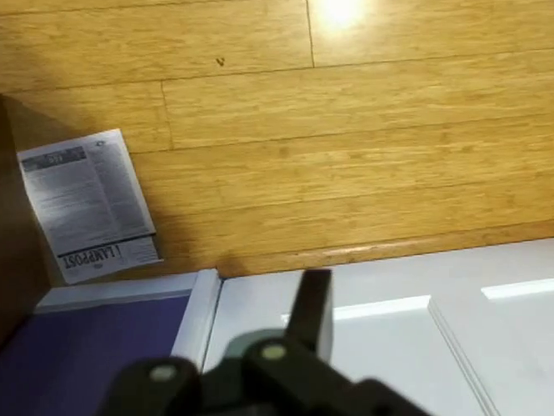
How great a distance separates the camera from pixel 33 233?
1.334m

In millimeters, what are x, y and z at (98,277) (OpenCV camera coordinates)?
(-369, 148, 1371)

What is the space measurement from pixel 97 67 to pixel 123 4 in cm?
12.8

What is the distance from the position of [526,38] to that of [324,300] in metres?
1.249

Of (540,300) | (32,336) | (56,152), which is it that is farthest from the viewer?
(56,152)

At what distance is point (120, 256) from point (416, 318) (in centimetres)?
64.6

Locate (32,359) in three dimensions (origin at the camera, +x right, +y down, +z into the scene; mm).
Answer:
(-408, 259, 1114)

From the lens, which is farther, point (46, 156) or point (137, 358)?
point (46, 156)

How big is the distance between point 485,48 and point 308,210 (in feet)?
1.650

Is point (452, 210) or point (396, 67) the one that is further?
point (452, 210)

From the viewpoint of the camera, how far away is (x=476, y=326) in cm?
98.9

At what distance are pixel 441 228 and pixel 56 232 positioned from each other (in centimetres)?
81.3

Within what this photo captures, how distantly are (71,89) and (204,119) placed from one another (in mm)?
250

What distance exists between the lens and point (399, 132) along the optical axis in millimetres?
1278

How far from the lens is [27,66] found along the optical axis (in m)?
1.249

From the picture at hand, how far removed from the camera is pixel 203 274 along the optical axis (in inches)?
53.06

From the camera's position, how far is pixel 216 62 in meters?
1.242

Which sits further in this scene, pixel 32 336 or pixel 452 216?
pixel 452 216

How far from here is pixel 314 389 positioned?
0.105m

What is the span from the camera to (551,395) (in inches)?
30.17

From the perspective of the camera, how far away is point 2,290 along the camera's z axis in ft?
3.859

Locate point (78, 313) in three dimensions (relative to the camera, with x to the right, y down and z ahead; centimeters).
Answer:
(-38.3, 21.1, 128.3)

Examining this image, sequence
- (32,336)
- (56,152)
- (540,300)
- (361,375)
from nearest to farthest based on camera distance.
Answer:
(361,375)
(540,300)
(32,336)
(56,152)
